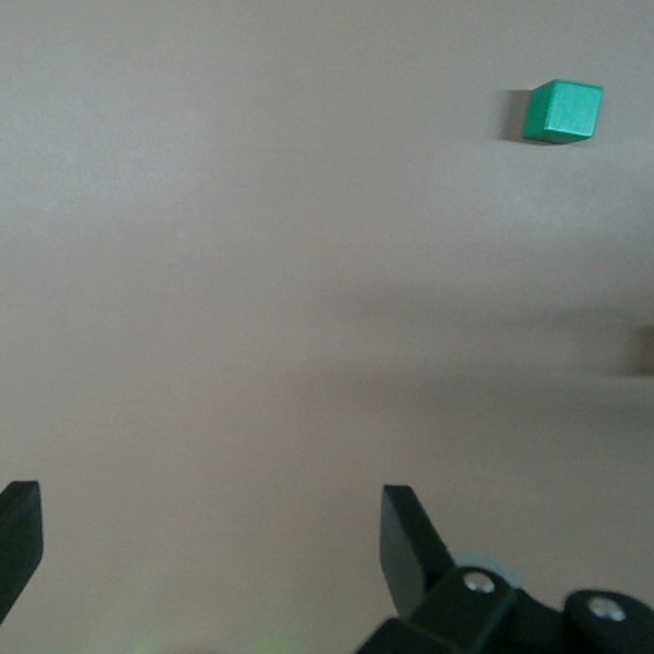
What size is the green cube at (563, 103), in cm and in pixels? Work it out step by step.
Real size ≈ 6.2 cm
Endpoints: (557, 143), (568, 80)
Apparent size = √((568 − 557)² + (143 − 80)²) = 64 px
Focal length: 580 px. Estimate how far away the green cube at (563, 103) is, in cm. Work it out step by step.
Distance from the camera = focal length × real size / apparent size = 580 × 6.2 / 64 = 56.2 cm
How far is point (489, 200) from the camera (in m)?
0.62
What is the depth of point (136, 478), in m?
0.67
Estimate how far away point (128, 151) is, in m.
0.62
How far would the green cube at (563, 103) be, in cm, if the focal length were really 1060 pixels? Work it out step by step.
Distance from the camera = focal length × real size / apparent size = 1060 × 6.2 / 64 = 102.7 cm
